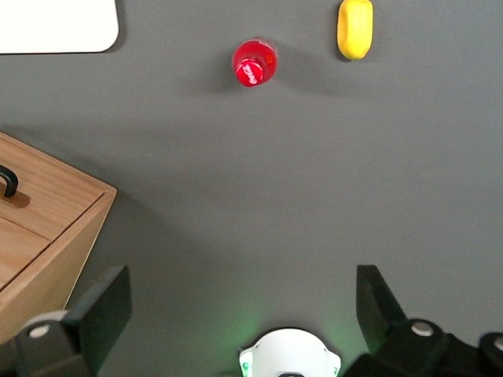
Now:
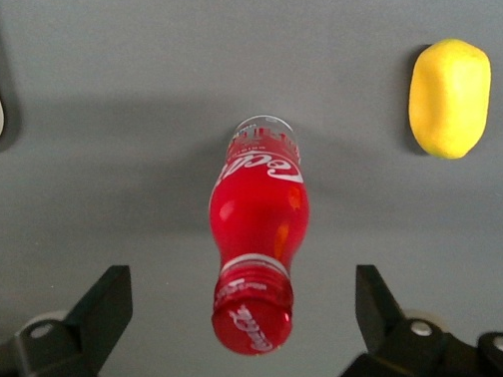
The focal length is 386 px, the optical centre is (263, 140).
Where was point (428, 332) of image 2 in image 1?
on the gripper
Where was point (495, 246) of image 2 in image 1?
[388, 120]
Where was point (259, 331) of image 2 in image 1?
[252, 75]
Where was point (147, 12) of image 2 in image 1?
out of view
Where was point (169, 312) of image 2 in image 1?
[199, 156]
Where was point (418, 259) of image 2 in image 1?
[345, 126]
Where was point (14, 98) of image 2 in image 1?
[124, 20]
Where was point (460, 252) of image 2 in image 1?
[368, 123]
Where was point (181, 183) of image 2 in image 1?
[212, 73]
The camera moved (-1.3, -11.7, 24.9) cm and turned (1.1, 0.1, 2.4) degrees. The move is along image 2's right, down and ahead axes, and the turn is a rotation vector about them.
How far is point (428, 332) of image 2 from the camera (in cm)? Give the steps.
Same point in image 1: it moves with the camera, so can't triangulate
Depth by eye ≈ 9.2 cm
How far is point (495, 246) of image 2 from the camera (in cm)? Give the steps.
Same point in image 1: (388, 120)
Lens distortion: small
Corrected for the turn = (388, 120) rotated by (-1.1, -0.1, -2.4) degrees = (386, 122)
Disparity in y = 122 − 246 = -124 px
Pixels from centre = 122 − 140 = -18 px
Depth = (focal length × move down − pixels from centre × move ahead) ÷ disparity = (386 × (-11.7) − (-18) × 24.9) ÷ (-124) = (-4516.2 − (-448.2)) ÷ (-124) = -4068 ÷ (-124) = 32.8 cm
